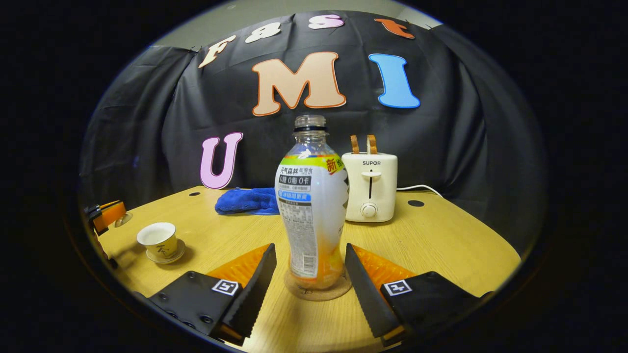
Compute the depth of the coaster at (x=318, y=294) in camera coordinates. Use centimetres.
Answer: about 14.4 centimetres
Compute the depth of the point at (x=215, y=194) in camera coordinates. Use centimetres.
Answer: about 63.5 centimetres
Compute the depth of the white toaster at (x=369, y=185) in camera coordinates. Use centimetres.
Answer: about 31.8 centimetres
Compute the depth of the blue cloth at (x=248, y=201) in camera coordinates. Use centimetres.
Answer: about 42.5 centimetres
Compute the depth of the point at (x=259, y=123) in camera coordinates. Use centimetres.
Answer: about 71.3 centimetres
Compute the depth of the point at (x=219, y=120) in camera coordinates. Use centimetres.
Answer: about 74.7 centimetres
